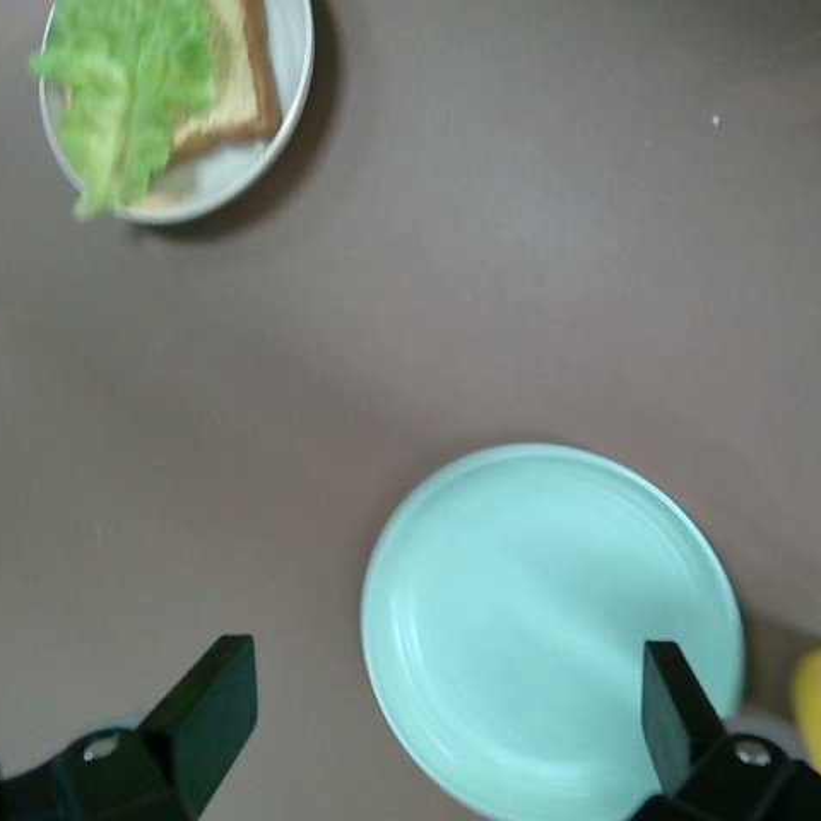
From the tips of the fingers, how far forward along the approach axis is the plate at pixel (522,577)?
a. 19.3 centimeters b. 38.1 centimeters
a

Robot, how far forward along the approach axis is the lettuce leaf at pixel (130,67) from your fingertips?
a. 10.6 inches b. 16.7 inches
a

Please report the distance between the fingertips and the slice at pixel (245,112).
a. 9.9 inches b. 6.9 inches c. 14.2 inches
c

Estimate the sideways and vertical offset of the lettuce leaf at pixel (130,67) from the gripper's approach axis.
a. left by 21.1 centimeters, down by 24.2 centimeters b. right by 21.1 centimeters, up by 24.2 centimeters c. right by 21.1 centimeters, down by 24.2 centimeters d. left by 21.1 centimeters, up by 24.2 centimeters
d

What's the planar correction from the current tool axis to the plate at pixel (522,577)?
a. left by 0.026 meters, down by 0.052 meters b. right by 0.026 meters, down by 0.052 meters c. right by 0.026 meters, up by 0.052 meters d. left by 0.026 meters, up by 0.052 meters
b

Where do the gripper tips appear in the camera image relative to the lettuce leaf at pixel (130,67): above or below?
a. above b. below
b

